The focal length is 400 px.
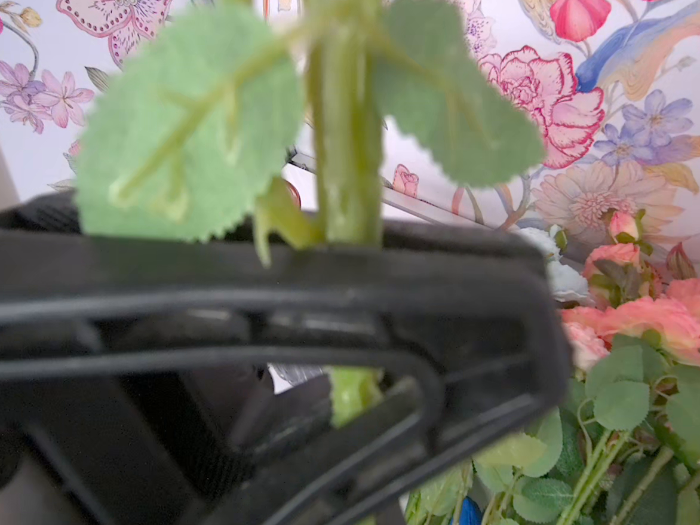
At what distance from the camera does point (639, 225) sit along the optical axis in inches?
15.74

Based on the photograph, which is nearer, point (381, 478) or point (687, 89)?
point (381, 478)

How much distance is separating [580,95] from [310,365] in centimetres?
41.6

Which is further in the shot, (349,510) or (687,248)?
(687,248)

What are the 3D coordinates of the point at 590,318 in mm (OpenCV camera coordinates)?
(212, 46, 349)

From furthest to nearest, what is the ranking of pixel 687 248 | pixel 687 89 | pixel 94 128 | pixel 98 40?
pixel 98 40, pixel 687 248, pixel 687 89, pixel 94 128

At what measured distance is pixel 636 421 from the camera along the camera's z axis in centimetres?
26.9

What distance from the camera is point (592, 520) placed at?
28.0cm

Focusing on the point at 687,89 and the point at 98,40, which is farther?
the point at 98,40

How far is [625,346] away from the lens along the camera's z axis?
0.296 m

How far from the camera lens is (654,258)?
16.34 inches

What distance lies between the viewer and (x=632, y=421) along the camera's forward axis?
271 mm

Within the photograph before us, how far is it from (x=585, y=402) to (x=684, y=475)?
85 mm

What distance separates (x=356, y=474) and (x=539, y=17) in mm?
402

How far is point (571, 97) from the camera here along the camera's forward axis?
371 mm

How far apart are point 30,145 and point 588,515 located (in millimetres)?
685

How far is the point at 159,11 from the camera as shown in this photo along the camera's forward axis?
1.836 feet

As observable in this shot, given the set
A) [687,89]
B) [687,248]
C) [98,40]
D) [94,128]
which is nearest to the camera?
[94,128]

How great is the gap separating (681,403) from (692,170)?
0.188m

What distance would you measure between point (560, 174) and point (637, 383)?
22.7 cm

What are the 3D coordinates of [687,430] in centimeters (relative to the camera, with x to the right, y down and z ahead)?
(23.0, 10.7, 26.5)

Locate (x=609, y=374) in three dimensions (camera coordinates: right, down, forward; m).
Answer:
(0.195, 0.078, 0.294)

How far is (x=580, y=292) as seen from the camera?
383 mm
